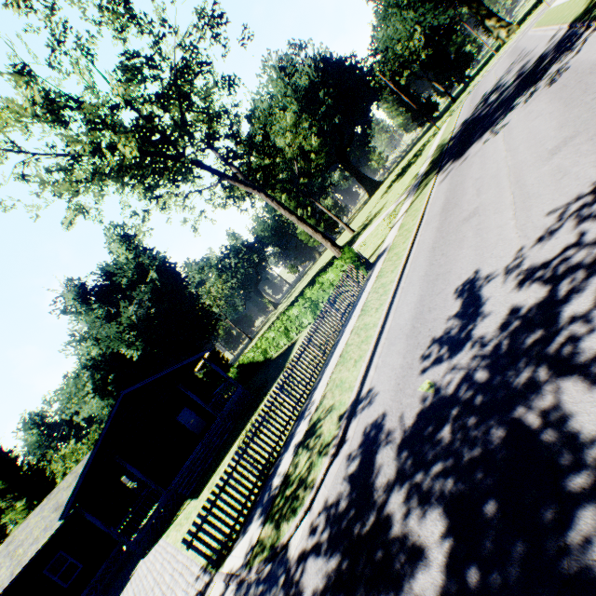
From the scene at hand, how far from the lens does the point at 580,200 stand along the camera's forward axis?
577cm

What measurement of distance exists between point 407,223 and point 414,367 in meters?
12.7

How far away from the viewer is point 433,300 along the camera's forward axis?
26.5 feet

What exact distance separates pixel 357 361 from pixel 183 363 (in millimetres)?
14642

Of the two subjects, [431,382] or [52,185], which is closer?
[431,382]

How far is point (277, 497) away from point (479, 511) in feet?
18.1

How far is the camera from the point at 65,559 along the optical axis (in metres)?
23.6

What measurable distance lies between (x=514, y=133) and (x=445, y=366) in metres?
12.0

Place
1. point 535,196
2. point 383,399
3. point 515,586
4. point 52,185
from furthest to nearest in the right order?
point 52,185, point 535,196, point 383,399, point 515,586

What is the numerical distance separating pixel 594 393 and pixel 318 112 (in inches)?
2660

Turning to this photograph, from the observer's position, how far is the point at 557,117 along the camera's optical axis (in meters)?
9.58

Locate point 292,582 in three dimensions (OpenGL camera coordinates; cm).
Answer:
(-9, -492, -515)

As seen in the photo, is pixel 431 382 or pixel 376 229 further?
pixel 376 229

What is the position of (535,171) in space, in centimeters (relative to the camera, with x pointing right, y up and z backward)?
(659, 351, -828)

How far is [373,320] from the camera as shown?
34.8 feet

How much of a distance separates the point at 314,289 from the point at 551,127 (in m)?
12.8

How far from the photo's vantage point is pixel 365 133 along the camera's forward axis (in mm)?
72375

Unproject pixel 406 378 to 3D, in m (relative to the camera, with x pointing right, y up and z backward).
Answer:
(2.40, -1.78, -6.60)

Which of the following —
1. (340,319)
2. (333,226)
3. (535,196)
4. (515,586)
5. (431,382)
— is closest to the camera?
(515,586)

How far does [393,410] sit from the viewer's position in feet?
20.3

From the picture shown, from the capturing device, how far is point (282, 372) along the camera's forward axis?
721 inches

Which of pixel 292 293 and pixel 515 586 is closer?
pixel 515 586

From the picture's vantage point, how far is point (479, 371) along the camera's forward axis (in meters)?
4.95
